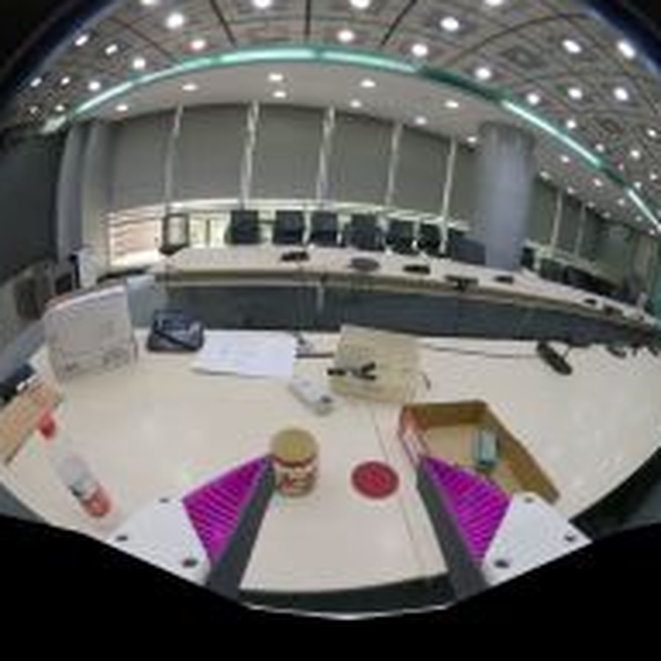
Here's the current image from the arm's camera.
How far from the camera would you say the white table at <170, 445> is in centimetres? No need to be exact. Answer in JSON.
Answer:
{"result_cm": 53}
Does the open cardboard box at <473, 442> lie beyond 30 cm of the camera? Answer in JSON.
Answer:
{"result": true}
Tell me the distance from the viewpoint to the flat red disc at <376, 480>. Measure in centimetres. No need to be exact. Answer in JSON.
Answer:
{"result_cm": 51}
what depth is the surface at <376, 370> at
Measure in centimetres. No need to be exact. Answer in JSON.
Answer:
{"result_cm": 75}
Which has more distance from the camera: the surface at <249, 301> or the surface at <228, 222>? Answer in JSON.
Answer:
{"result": "surface at <228, 222>"}
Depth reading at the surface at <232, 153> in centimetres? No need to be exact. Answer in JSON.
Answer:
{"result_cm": 427}
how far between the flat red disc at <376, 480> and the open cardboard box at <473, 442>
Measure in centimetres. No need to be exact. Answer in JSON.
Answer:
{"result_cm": 26}
